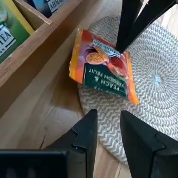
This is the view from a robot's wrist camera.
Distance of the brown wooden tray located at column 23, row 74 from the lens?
11.4 centimetres
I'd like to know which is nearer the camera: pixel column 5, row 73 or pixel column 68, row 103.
Pixel column 5, row 73
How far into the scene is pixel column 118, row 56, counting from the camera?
16.5 centimetres
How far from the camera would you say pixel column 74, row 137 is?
6.6 centimetres
